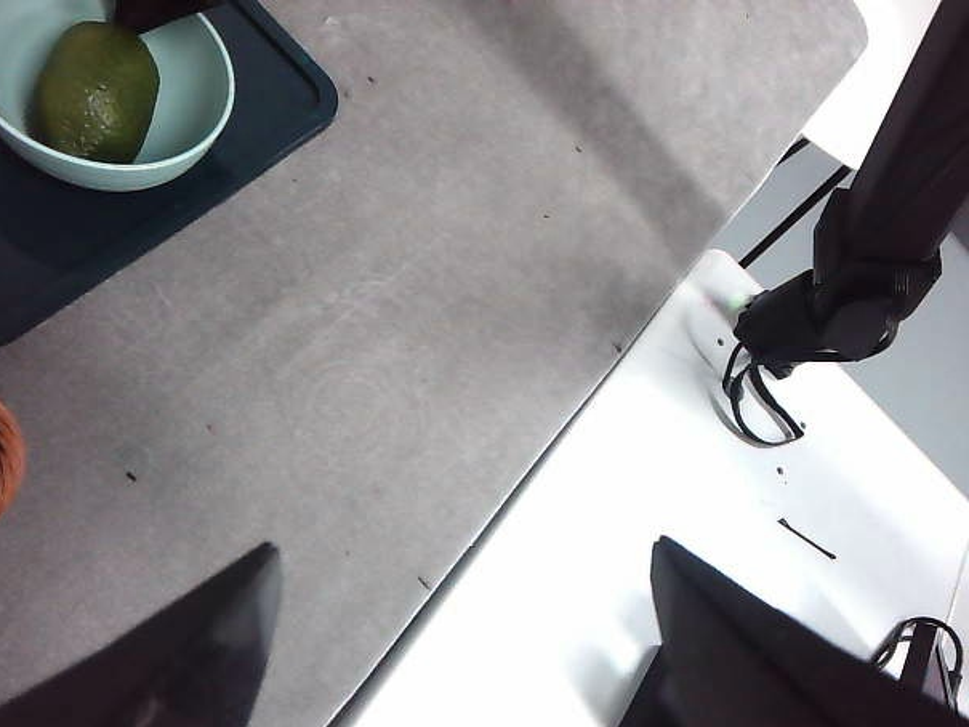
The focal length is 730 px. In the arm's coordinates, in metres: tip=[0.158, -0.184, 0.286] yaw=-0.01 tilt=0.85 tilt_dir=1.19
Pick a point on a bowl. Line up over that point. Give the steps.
Bowl: at (5, 39)
Going straight down, the gripper lands at: (259, 659)
Gap right in the image ~ -0.159 m
Gap up in the image ~ 0.275 m
Image right, in the arm's axes = (cos(yaw), sin(yaw)) = (cos(-0.01), sin(-0.01)) = (1.000, -0.010)
Image up, in the arm's axes = (-sin(yaw), cos(yaw)) = (0.010, 1.000)
Move = gap right * image right + gap up * image up = -0.159 * (1.000, -0.010) + 0.275 * (0.010, 1.000) = (-0.156, 0.277) m
Target = tip + move = (0.158, -0.184) + (-0.156, 0.277) = (0.002, 0.093) m
Length of the move = sqrt((-0.156)**2 + 0.277**2) = 0.318 m
Already lined up (within 0.02 m)? 0.318 >= 0.02, so no
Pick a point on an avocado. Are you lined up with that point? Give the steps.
Avocado: at (95, 95)
Going straight down, the gripper lands at: (259, 659)
Gap right in the image ~ -0.114 m
Gap up in the image ~ 0.250 m
Image right, in the arm's axes = (cos(yaw), sin(yaw)) = (cos(-0.01), sin(-0.01)) = (1.000, -0.010)
Image up, in the arm's axes = (-sin(yaw), cos(yaw)) = (0.010, 1.000)
Move = gap right * image right + gap up * image up = -0.114 * (1.000, -0.010) + 0.250 * (0.010, 1.000) = (-0.112, 0.251) m
Target = tip + move = (0.158, -0.184) + (-0.112, 0.251) = (0.046, 0.067) m
Length of the move = sqrt((-0.112)**2 + 0.251**2) = 0.275 m
Lined up (within 0.02 m)? 0.275 >= 0.02, so no
